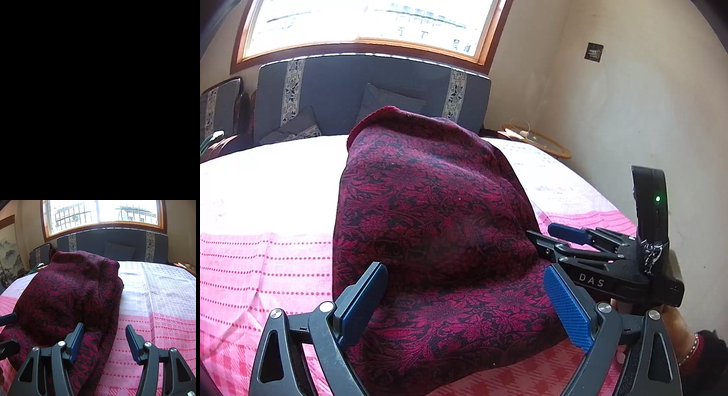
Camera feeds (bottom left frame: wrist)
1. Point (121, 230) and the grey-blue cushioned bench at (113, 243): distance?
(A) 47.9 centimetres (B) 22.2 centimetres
(B)
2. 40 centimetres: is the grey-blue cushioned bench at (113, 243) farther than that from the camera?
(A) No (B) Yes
(B)
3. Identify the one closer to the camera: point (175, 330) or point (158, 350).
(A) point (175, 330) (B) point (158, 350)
(B)
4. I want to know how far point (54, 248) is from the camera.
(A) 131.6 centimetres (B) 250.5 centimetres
(A)
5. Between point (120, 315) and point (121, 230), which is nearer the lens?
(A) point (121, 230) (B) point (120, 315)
(B)
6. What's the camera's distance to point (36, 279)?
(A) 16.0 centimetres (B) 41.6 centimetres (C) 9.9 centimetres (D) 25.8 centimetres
(A)
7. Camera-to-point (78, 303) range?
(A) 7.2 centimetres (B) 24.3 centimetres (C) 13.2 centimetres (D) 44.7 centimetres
(C)
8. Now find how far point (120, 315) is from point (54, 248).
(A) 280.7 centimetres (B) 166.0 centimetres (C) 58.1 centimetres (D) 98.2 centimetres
(B)
